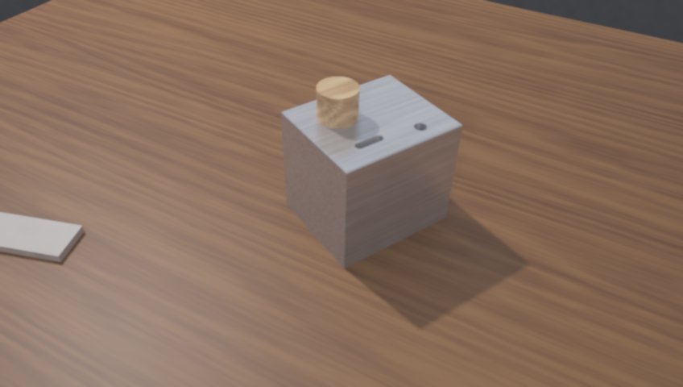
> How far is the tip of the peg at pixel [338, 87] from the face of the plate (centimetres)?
approx. 1.6 centimeters
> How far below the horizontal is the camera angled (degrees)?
approx. 41°
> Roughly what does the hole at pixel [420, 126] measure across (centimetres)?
approx. 0.6 centimeters
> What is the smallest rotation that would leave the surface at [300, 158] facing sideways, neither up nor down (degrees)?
approx. 0°
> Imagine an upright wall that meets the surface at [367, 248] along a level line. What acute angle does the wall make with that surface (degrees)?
approx. 0°
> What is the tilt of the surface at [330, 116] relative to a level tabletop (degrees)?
approx. 90°
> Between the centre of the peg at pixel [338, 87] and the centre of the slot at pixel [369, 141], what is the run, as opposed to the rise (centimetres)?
approx. 2.5 centimeters
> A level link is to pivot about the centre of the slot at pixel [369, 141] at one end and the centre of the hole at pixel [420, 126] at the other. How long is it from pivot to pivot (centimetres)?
approx. 2.8 centimeters
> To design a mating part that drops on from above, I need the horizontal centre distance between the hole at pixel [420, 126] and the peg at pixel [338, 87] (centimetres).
approx. 4.0 centimeters
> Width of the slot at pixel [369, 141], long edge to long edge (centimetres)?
approx. 0.5 centimeters
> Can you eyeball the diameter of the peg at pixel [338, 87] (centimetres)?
approx. 2.0 centimeters
